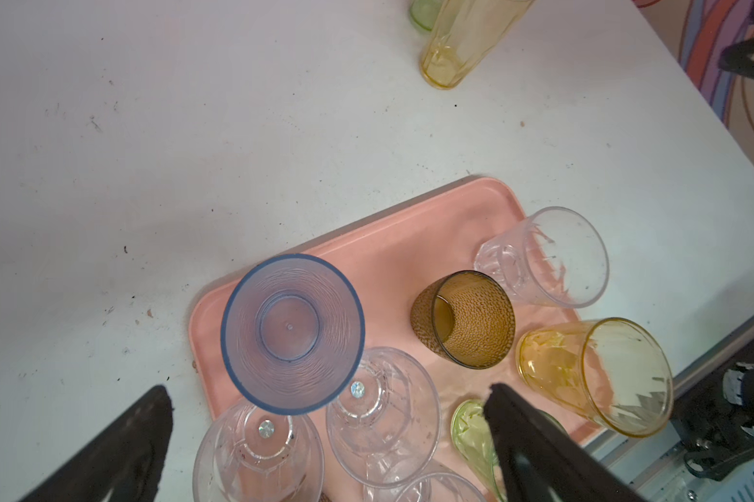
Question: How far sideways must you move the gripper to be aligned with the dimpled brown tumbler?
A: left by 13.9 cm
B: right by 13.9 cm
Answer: B

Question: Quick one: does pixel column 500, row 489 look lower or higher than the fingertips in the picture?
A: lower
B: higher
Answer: A

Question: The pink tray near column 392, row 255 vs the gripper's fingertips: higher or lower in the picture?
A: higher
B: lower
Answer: A

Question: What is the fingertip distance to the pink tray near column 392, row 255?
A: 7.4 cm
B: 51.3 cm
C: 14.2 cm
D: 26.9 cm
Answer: D

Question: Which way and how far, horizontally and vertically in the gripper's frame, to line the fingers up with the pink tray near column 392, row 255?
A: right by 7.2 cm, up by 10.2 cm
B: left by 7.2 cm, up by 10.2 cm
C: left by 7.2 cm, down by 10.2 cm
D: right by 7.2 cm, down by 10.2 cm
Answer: D

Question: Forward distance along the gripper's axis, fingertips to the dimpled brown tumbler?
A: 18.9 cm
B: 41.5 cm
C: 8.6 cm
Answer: A

